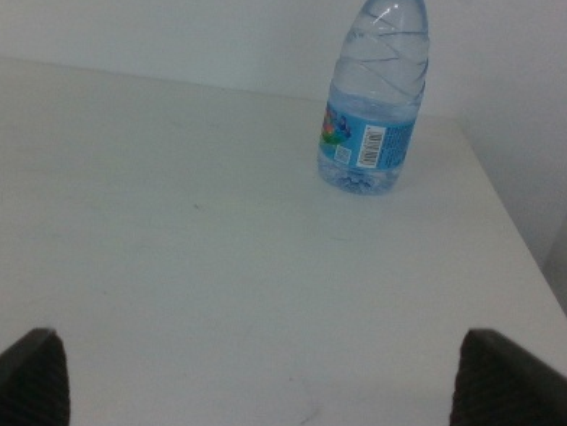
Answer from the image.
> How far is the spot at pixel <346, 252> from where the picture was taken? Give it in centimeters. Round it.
43
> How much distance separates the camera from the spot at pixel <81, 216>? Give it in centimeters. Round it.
41
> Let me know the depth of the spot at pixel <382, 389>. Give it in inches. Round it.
13
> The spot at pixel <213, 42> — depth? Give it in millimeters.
606
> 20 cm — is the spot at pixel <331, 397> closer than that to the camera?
Nope.
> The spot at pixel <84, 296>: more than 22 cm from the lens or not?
Yep.
